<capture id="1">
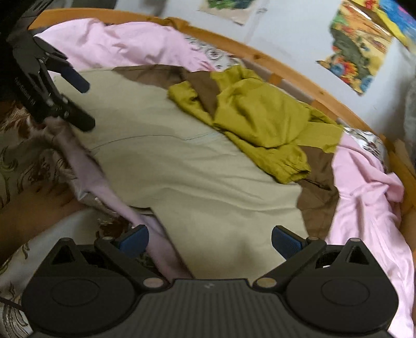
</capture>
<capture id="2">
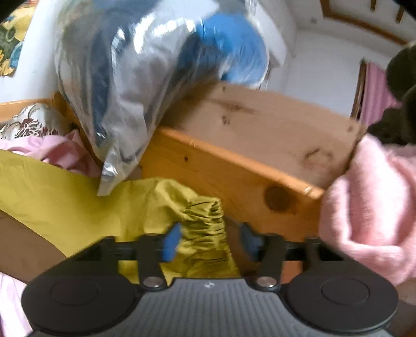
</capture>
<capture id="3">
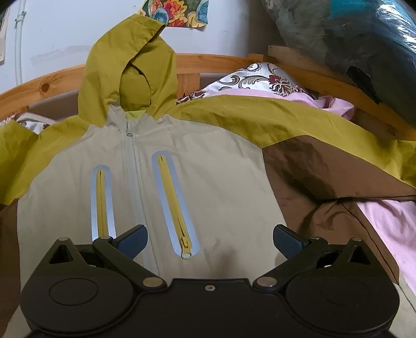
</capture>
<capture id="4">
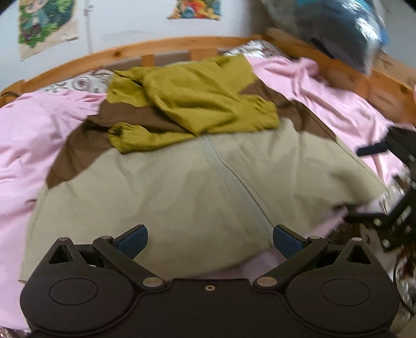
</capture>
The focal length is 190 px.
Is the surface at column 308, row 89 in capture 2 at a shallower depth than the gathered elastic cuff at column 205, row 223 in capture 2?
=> no
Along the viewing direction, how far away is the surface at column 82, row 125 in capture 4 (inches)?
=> 13.3
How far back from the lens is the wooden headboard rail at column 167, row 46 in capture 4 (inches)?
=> 22.9
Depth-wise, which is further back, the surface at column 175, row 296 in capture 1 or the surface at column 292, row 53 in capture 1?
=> surface at column 292, row 53 in capture 1
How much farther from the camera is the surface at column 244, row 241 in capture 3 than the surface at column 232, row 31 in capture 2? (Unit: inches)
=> 2.9
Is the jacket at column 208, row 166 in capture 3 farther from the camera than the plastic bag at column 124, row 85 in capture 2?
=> yes
